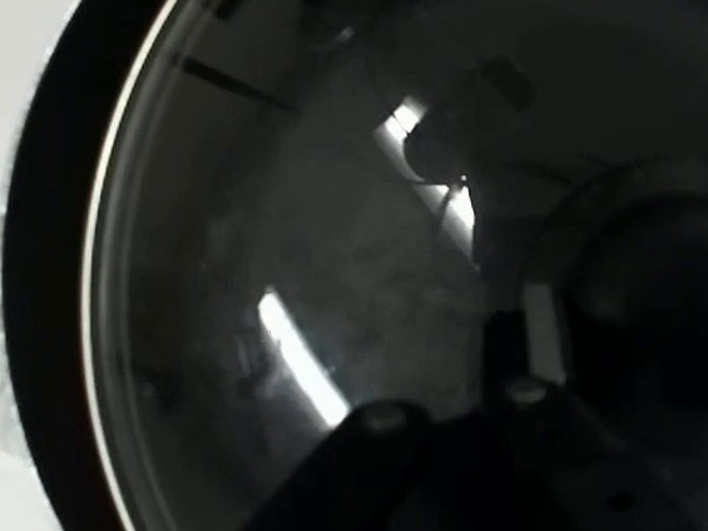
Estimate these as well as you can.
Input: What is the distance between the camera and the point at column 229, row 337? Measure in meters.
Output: 0.223 m
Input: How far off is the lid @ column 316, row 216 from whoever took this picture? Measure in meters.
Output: 0.219 m
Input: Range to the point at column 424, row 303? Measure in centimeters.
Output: 21.3 cm
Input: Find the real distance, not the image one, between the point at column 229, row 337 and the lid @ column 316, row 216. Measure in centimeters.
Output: 3.5 cm
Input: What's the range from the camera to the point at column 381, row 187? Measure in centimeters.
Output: 21.6 cm
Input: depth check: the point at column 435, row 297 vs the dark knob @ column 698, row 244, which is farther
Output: The point at column 435, row 297
